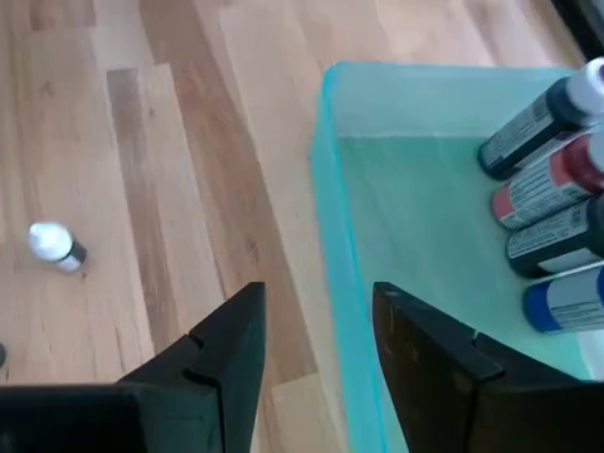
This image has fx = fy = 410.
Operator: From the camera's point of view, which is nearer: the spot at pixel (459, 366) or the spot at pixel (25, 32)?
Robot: The spot at pixel (459, 366)
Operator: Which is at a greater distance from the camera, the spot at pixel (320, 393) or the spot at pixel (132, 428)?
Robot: The spot at pixel (320, 393)
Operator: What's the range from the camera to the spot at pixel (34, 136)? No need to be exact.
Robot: 10 inches
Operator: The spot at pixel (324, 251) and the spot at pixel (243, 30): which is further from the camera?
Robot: The spot at pixel (243, 30)
